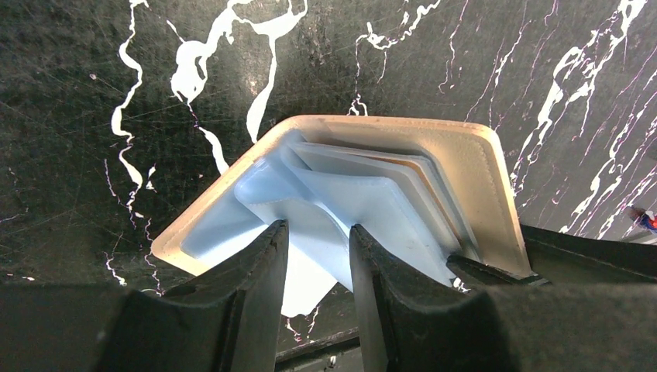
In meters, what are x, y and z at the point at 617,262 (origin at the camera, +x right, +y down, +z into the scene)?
(0.099, 0.025, 0.111)

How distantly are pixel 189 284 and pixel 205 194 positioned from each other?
0.065 meters

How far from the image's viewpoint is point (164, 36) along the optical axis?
0.105 m

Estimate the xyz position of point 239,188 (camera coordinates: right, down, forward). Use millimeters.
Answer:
(-35, 0, 142)

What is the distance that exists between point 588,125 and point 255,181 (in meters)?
0.265

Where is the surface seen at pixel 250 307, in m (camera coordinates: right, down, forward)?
(-0.016, 0.026, 0.075)

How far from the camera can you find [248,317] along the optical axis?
2.85 inches

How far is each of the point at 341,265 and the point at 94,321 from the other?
0.153m

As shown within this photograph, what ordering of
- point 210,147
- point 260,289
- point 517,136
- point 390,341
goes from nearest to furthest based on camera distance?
point 390,341
point 260,289
point 210,147
point 517,136

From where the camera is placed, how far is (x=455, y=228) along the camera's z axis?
13.0cm

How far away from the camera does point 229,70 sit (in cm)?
11.9

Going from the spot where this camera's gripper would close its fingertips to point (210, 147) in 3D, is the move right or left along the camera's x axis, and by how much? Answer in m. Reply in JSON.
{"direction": "left", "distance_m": 0.041}

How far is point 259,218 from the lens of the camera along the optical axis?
153 mm

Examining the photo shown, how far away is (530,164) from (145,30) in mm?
257

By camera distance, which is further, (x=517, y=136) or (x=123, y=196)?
(x=517, y=136)

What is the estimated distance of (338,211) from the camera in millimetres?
148

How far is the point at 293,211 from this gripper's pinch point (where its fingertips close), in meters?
0.014

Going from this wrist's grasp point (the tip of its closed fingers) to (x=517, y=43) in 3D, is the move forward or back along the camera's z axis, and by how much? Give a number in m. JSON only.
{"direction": "forward", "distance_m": 0.025}

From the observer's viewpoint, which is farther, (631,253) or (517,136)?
(517,136)

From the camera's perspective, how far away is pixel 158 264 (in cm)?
14.8

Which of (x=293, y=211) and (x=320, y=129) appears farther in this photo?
(x=293, y=211)

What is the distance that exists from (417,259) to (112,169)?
0.412ft

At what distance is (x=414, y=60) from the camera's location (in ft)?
0.498

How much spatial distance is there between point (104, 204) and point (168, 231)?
0.086 feet

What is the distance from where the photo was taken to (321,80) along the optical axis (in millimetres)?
137

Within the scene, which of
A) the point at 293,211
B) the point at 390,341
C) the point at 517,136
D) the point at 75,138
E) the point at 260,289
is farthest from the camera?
the point at 517,136

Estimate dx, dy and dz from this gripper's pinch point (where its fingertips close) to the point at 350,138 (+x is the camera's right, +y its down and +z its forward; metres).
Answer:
(0.013, -0.037, -0.022)
